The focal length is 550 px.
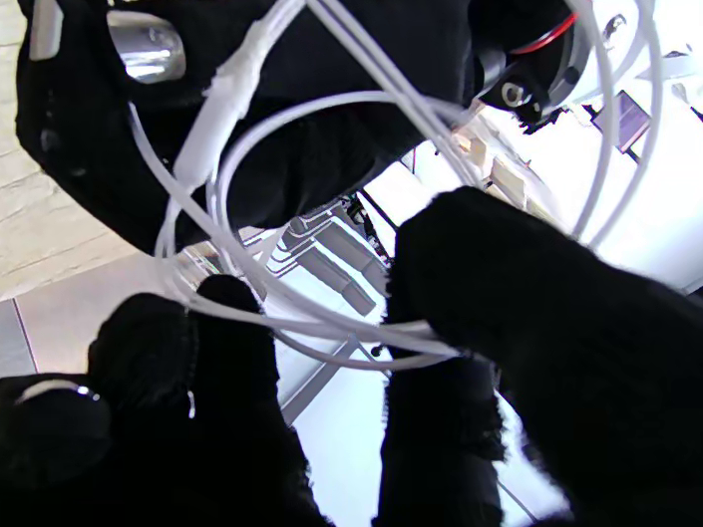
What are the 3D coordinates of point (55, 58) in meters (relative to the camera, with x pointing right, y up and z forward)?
(-0.058, 0.040, 0.102)

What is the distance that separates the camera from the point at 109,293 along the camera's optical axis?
652 millimetres

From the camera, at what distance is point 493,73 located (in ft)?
0.660

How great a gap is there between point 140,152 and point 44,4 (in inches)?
1.31

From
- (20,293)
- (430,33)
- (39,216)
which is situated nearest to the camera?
(430,33)

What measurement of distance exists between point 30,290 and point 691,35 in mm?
549

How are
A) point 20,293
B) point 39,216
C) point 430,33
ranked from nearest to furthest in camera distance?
point 430,33 → point 39,216 → point 20,293

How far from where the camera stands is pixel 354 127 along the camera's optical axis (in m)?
0.159

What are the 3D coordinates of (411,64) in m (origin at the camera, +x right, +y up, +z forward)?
(0.016, 0.056, 0.161)

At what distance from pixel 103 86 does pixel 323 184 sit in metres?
0.068

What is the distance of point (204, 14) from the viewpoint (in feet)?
0.395

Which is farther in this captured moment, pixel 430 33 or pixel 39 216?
pixel 39 216

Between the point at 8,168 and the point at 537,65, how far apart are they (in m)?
0.323

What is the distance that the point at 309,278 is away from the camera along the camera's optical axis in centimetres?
114.0

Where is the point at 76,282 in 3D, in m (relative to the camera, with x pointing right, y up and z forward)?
(-0.316, -0.022, 0.590)

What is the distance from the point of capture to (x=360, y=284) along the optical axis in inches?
47.99

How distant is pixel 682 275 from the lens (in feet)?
13.795

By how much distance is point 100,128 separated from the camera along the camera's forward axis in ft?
0.363

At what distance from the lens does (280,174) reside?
0.150 meters

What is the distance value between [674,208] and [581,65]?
4288mm
